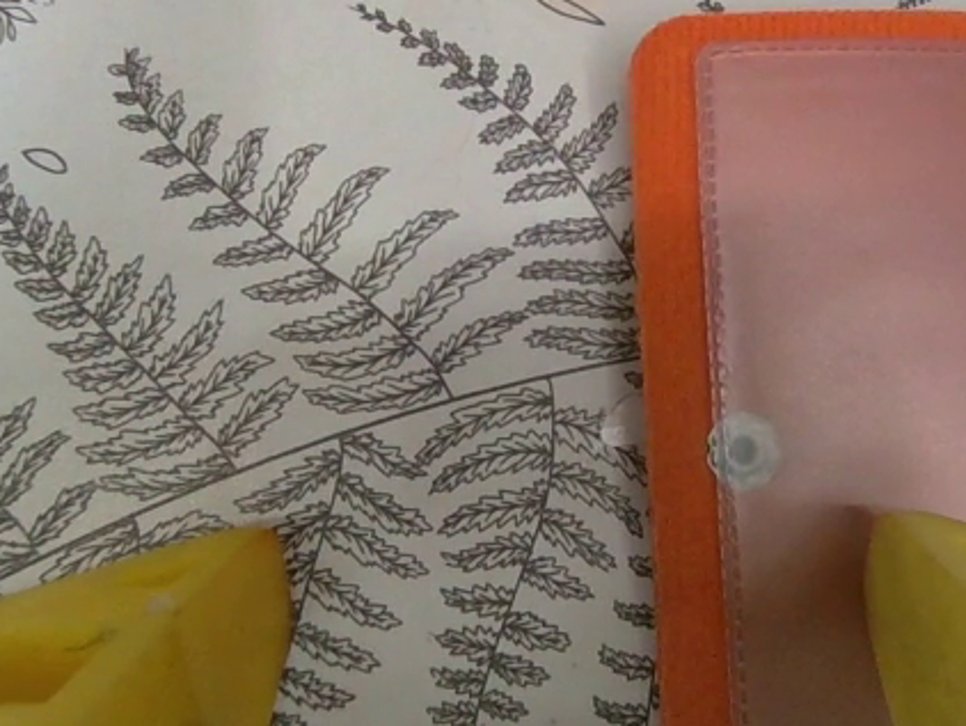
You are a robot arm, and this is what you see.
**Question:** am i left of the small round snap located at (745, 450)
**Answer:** Yes

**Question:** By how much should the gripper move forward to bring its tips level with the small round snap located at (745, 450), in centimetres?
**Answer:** 0.9 cm

